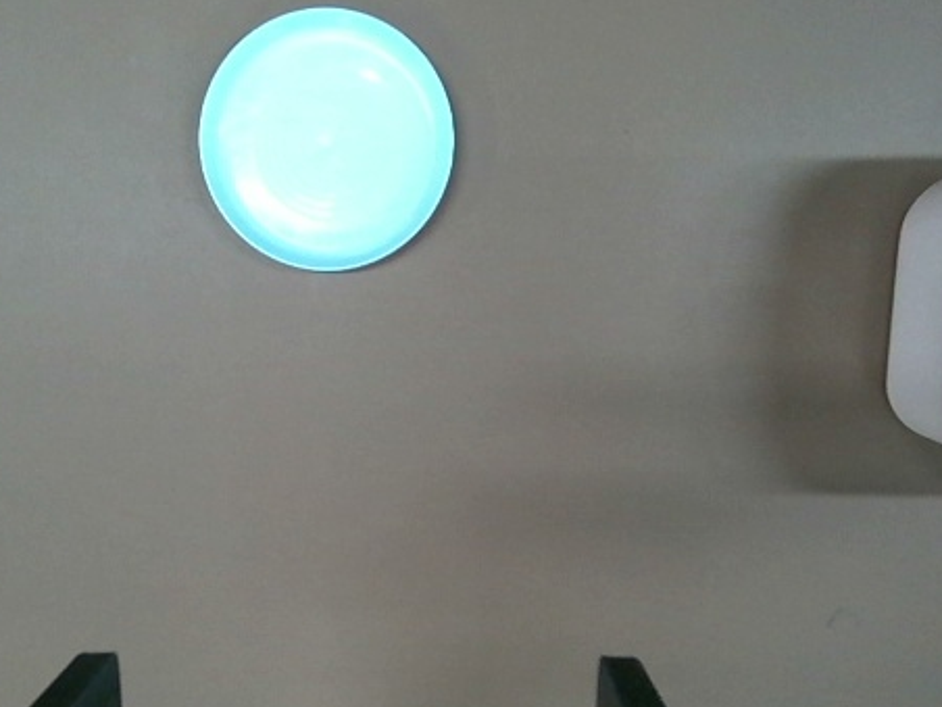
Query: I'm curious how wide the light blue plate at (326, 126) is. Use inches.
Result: 7.3 inches
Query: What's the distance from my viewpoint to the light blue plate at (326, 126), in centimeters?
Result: 59.1 centimeters
